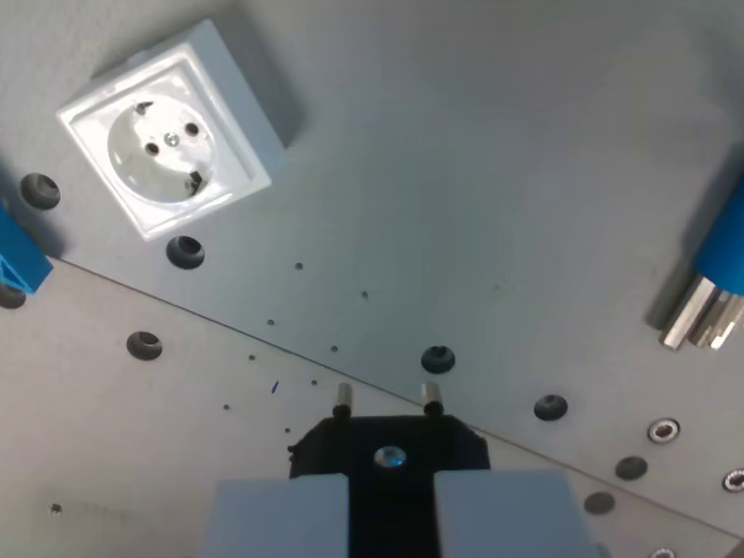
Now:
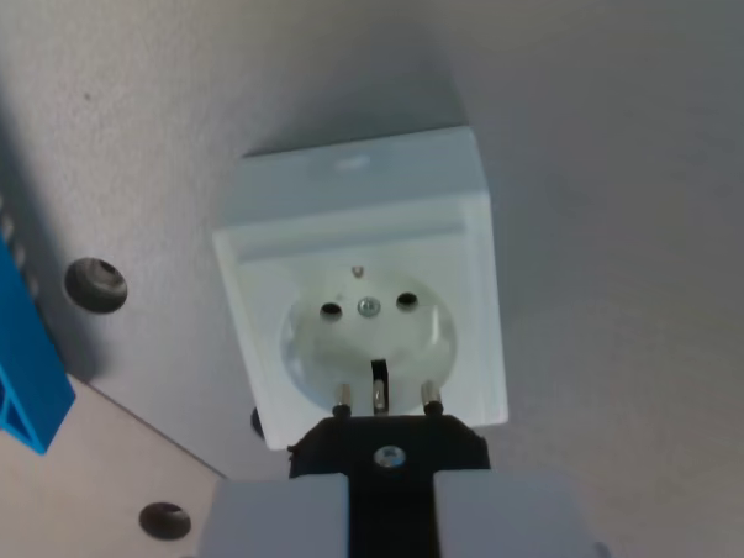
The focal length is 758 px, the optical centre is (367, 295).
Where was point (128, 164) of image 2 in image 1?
[28, 106]
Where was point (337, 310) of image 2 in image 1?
[155, 147]
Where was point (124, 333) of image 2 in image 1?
[68, 218]
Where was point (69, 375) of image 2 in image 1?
[46, 256]
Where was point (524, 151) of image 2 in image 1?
[248, 22]
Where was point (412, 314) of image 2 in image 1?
[199, 138]
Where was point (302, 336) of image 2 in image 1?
[133, 164]
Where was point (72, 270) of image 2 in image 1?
[23, 185]
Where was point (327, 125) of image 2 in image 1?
[128, 44]
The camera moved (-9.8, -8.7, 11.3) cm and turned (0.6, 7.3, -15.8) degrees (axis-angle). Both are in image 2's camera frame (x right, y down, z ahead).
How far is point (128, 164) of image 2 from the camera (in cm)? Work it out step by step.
Match in image 1: (28, 106)
Lens distortion: small
With the camera's turn undone = (28, 106) rotated by (-0.6, -7.3, 15.8) degrees = (-24, -1)
Disparity in y = -1 - 164 = -165 px
Pixels from centre = -1 - 295 = -296 px
Depth = (focal length * move down - pixels from centre * move ahead) / disparity = (758 * (-8.7) - (-296) * 11.3) / (-165) = (-6594.6 - (-3344.8)) / (-165) = -3249.8 / (-165) = 19.7 cm
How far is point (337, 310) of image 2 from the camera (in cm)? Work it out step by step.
Match in image 1: (155, 147)
Lens distortion: small
With the camera's turn undone = (155, 147) rotated by (-0.6, -7.3, 15.8) degrees = (99, 82)
Disparity in x = 99 - 337 = -238 px
Pixels from centre = 99 - 367 = -268 px
Depth = (focal length * move right - pixels from centre * move ahead) / disparity = (758 * (-9.8) - (-268) * 11.3) / (-238) = (-7428.4 - (-3028.4)) / (-238) = -4400 / (-238) = 18.5 cm
